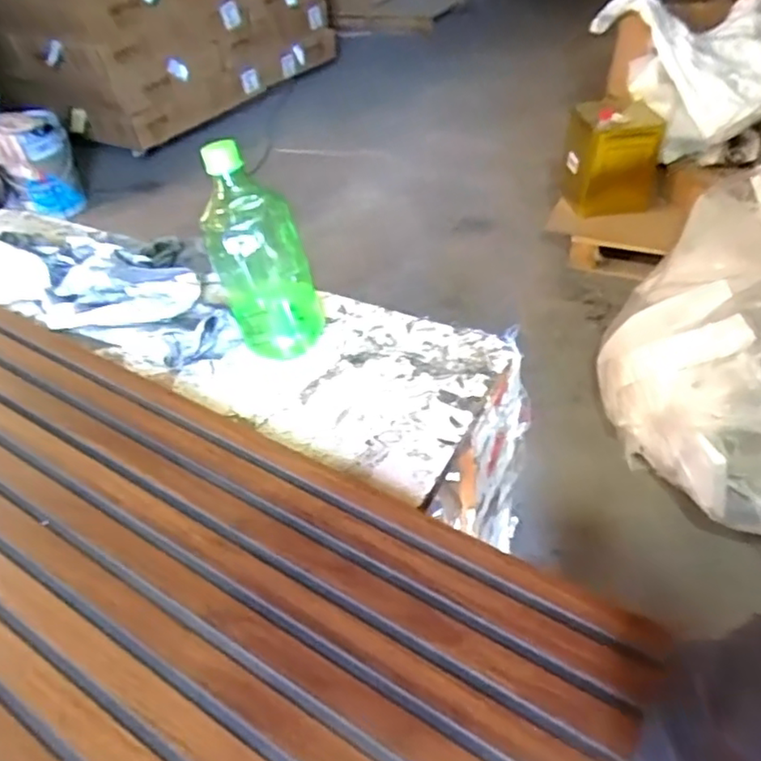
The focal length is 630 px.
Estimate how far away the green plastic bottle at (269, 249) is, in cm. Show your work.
Edge pixels: (216, 140), (293, 359)
Real size: about 21.4 cm
Apparent size = sqrt((293 - 216)^2 + (359 - 140)^2) = 232 px
Distance from the camera = focal length * real size / apparent size = 630 * 21.4 / 232 = 58.1 cm
